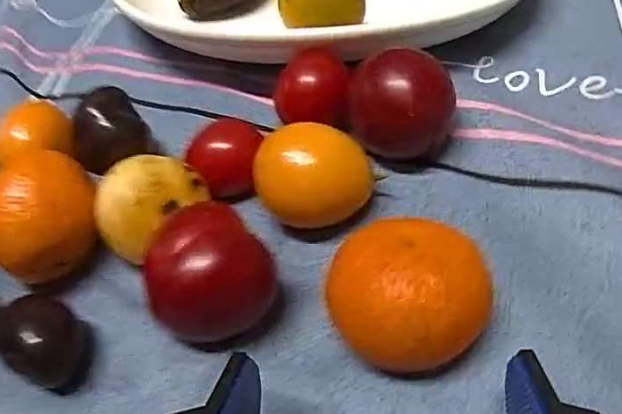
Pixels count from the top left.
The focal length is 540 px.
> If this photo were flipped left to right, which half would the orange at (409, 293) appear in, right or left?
left
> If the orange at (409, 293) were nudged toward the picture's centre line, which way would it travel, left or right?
left
